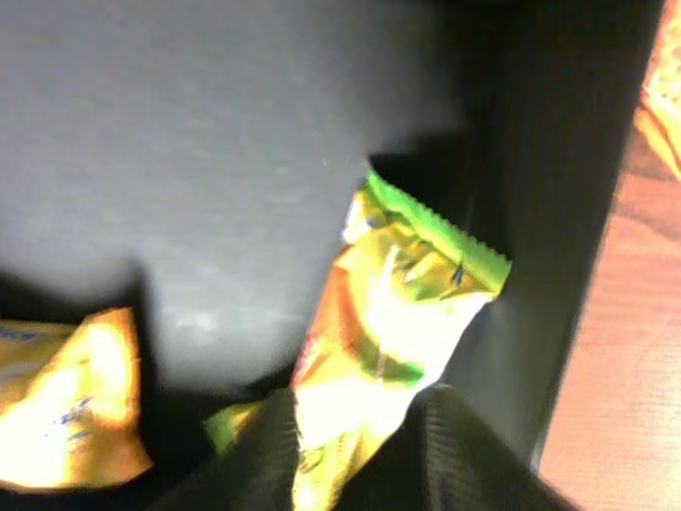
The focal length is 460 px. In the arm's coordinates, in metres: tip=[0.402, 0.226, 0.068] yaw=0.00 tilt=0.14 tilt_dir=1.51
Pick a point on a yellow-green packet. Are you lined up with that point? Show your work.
Yellow-green packet: at (397, 304)
Where the gripper would land: (356, 338)
Gap right in the image ≈ 0.011 m
Gap up in the image ≈ 0.011 m
Image right, in the arm's axes = (cos(yaw), sin(yaw)) = (cos(0.00), sin(0.00)) = (1.000, 0.000)
Image up, in the arm's axes = (-sin(yaw), cos(yaw)) = (0.000, 1.000)
Move = gap right · image right + gap up · image up = 0.011 · (1.000, 0.000) + 0.011 · (0.000, 1.000) = (0.011, 0.011) m
Target = tip + move = (0.402, 0.226) + (0.011, 0.011) = (0.413, 0.237) m
Distance to move = √(0.011² + 0.011²) = 0.016 m
Lined up (within 0.02 m)? 0.016 < 0.02, so yes
